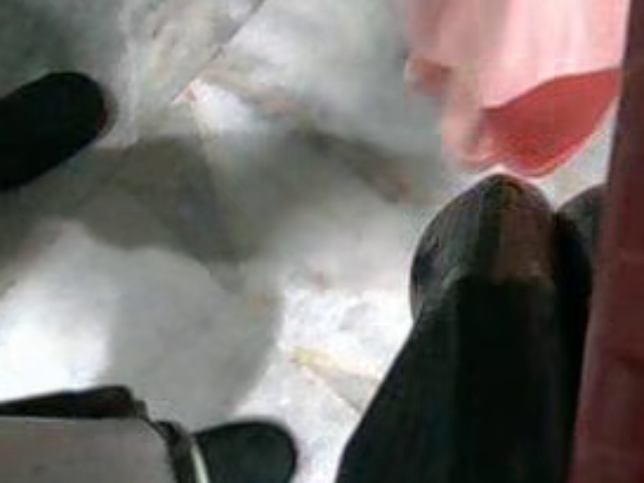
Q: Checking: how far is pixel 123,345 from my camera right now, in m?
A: It's about 0.753 meters away.
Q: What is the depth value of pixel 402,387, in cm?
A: Roughly 6.8 centimeters.
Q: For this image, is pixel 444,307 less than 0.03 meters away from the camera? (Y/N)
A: N.
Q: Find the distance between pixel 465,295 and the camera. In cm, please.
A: Roughly 7.1 centimeters.
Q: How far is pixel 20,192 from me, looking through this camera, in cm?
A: Estimated at 78.0 centimeters.
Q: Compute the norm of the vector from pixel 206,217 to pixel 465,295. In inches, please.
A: Just about 27.9 inches.
